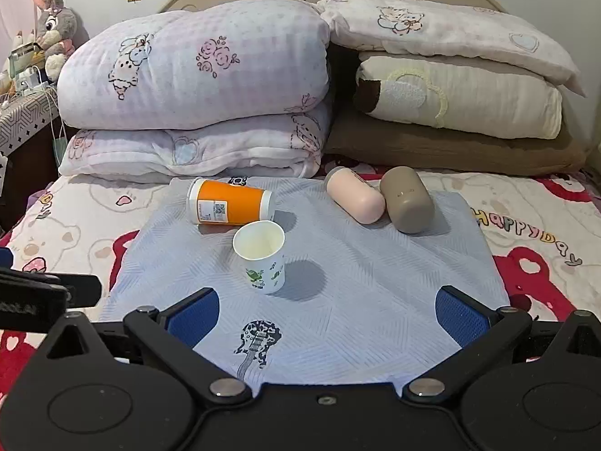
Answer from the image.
Which way across the photo must the white paper cup at <258, 242> be dragged so that it reaches the tan bottle at <411, 208>? Choose right or left.
(a) left
(b) right
(b) right

Is the orange cup at <212, 203> broader than 6 in?
(a) No
(b) Yes
(a) No

The orange cup at <212, 203> stays where it is. Does the tan bottle at <411, 208> need to be moved left or right to reach it?
(a) left
(b) right
(a) left

